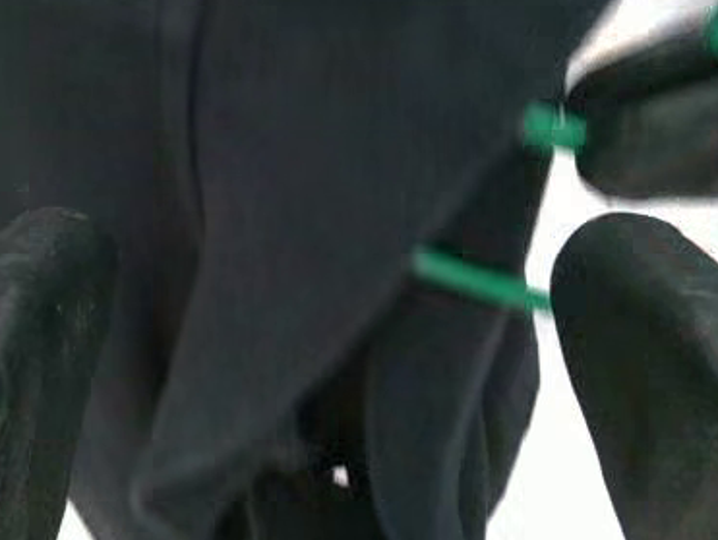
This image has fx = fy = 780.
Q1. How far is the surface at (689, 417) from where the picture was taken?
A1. About 7.3 cm.

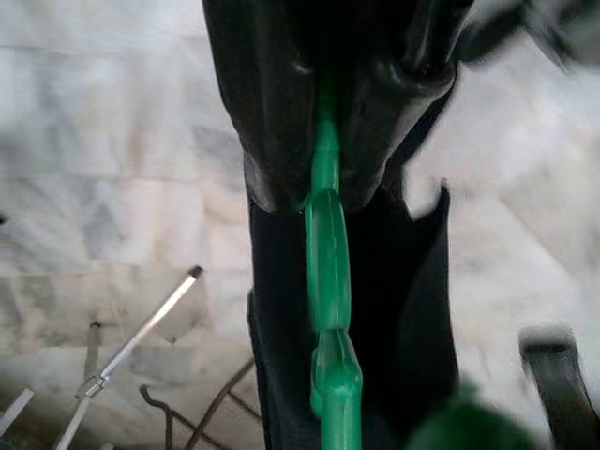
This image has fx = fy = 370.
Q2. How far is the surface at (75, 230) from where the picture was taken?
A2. About 97.0 cm.

